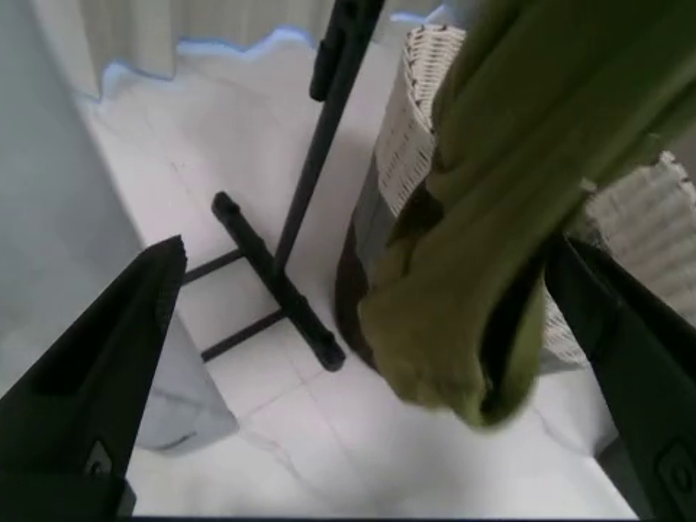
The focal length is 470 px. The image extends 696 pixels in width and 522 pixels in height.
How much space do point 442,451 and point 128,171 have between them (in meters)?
0.791

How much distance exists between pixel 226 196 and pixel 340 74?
1.576ft

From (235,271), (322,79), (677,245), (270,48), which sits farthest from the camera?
(270,48)

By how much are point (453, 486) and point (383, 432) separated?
0.477 ft

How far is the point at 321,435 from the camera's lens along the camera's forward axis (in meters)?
0.780

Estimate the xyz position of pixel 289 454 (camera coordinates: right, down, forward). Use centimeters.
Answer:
(-9.4, 31.0, 75.1)

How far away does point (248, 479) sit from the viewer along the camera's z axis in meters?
0.715

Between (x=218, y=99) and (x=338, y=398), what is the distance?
72.7 cm

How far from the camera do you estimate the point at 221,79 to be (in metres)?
1.121

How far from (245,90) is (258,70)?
88 mm

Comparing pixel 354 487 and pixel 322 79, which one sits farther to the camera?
pixel 354 487

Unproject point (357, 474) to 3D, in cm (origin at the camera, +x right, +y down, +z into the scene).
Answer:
(1.5, 34.7, 76.4)

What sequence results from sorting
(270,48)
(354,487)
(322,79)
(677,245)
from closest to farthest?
(322,79) < (677,245) < (354,487) < (270,48)

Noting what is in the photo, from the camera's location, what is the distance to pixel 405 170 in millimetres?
572

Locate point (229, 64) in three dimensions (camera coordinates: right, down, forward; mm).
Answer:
(-292, -485, 1152)

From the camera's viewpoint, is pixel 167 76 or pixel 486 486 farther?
pixel 167 76

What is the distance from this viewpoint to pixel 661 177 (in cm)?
65.2

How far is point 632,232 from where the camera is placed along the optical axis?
27.56 inches

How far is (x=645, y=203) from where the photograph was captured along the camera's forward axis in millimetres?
679

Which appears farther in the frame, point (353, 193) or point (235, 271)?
point (353, 193)

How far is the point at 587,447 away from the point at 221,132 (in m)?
0.989

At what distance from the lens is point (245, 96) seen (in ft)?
3.658

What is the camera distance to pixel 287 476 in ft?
2.407
